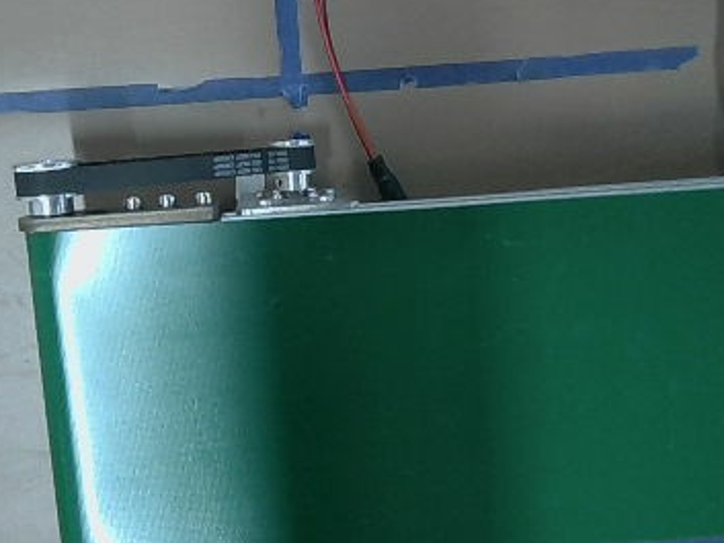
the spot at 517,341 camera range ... 39.8 cm.
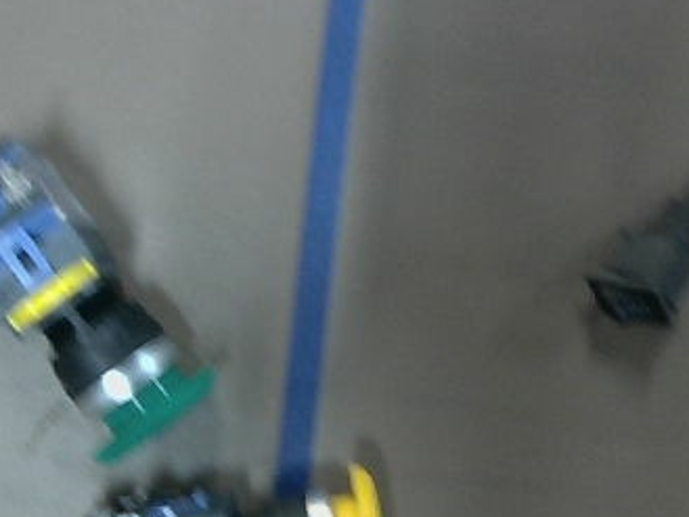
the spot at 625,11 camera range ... 28.5 cm.
